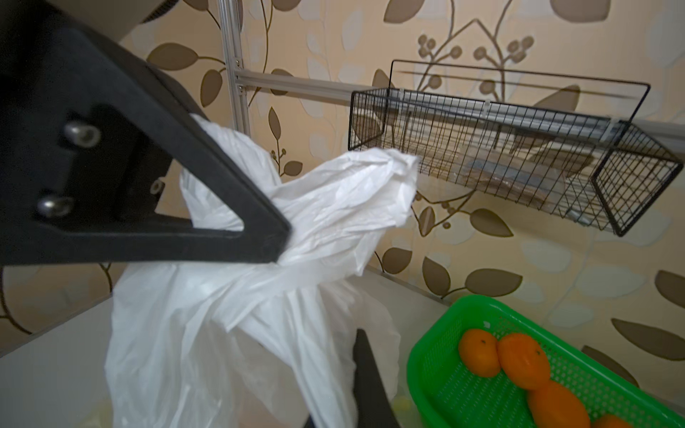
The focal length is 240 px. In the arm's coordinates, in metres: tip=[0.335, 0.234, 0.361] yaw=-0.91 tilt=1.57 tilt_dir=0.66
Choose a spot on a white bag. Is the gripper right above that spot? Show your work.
White bag: pixel (189, 369)
Where the gripper would land: (349, 346)
Gap right in the picture: about -0.060 m
Gap up in the picture: about -0.008 m
Picture right, in the arm's axes = (cos(yaw), sin(yaw)) = (cos(-0.91), sin(-0.91)) = (0.614, -0.790)
Picture up, in the arm's axes = (-sin(yaw), cos(yaw)) = (0.790, 0.614)
Move = gap right * picture right + gap up * picture up = -0.060 * (0.614, -0.790) + (-0.008) * (0.790, 0.614) = (-0.043, 0.042) m
New position = tip + move = (0.335, 0.234) + (-0.043, 0.042) = (0.292, 0.276) m
Length of the move = sqrt((-0.043)^2 + 0.042^2) = 0.060 m
Lined up (within 0.02 m)? 0.060 >= 0.02, so no
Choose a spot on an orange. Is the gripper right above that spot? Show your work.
Orange: pixel (524, 361)
Where the gripper would land: (349, 346)
Gap right in the picture: about 0.293 m
Gap up in the picture: about 0.184 m (measured parallel to the ground, though from here the point appears below the landing spot)
Picture right, in the arm's axes = (cos(yaw), sin(yaw)) = (cos(-0.91), sin(-0.91)) = (0.614, -0.790)
Picture up, in the arm's axes = (-sin(yaw), cos(yaw)) = (0.790, 0.614)
Move = gap right * picture right + gap up * picture up = 0.293 * (0.614, -0.790) + 0.184 * (0.790, 0.614) = (0.325, -0.118) m
New position = tip + move = (0.335, 0.234) + (0.325, -0.118) = (0.660, 0.116) m
Length of the move = sqrt(0.325^2 + (-0.118)^2) = 0.346 m
Lined up (within 0.02 m)? 0.346 >= 0.02, so no
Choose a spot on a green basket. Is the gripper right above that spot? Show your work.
Green basket: pixel (457, 398)
Where the gripper would land: (349, 346)
Gap right in the picture: about 0.200 m
Gap up in the picture: about 0.171 m (measured parallel to the ground, though from here the point appears below the landing spot)
Picture right, in the arm's axes = (cos(yaw), sin(yaw)) = (cos(-0.91), sin(-0.91)) = (0.614, -0.790)
Picture up, in the arm's axes = (-sin(yaw), cos(yaw)) = (0.790, 0.614)
Move = gap right * picture right + gap up * picture up = 0.200 * (0.614, -0.790) + 0.171 * (0.790, 0.614) = (0.258, -0.053) m
New position = tip + move = (0.335, 0.234) + (0.258, -0.053) = (0.593, 0.181) m
Length of the move = sqrt(0.258^2 + (-0.053)^2) = 0.263 m
Lined up (within 0.02 m)? 0.263 >= 0.02, so no
